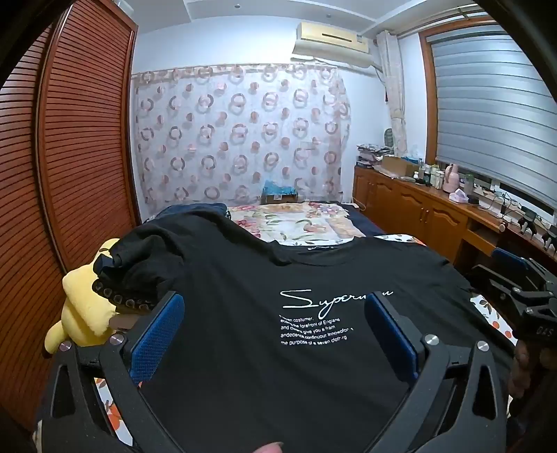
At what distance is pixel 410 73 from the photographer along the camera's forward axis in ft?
4.627

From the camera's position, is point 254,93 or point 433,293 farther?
point 254,93

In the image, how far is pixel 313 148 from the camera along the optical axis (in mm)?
2080

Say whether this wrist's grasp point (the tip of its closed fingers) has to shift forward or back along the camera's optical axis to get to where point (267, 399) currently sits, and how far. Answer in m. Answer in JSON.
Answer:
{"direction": "forward", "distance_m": 0.039}

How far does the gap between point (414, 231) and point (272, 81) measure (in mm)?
1899

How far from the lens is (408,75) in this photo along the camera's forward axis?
144.5 centimetres

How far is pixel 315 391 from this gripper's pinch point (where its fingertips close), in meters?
0.144

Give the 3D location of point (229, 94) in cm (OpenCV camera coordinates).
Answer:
(-42.8, -137.5, 176.7)

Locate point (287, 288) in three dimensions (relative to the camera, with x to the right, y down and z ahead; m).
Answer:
(0.022, 0.085, 0.331)

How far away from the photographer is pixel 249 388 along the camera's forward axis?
7.09 inches

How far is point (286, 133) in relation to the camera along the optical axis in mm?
2005

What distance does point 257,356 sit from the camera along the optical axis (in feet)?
0.718

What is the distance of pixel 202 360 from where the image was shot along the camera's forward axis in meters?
0.205

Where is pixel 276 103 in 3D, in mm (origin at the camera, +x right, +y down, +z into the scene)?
(35, -1309, 1862)

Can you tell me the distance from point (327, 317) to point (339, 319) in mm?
18

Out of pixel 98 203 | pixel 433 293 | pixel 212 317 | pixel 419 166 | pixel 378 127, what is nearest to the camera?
pixel 212 317

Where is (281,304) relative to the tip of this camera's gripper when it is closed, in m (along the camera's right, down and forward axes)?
(0.013, 0.064, 0.167)

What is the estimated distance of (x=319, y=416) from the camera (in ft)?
0.490

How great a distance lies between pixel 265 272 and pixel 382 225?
183.5 centimetres

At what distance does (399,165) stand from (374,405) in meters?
1.937

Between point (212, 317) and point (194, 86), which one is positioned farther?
point (194, 86)

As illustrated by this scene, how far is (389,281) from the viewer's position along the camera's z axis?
34.2 cm

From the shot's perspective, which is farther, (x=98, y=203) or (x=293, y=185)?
(x=293, y=185)

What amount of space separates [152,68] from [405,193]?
2.721 meters

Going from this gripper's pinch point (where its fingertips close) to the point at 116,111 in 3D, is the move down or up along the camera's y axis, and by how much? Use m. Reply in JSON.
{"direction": "up", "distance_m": 0.744}

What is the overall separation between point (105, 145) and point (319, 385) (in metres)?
1.294

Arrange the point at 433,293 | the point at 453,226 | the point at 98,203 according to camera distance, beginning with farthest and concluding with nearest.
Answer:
the point at 453,226
the point at 98,203
the point at 433,293
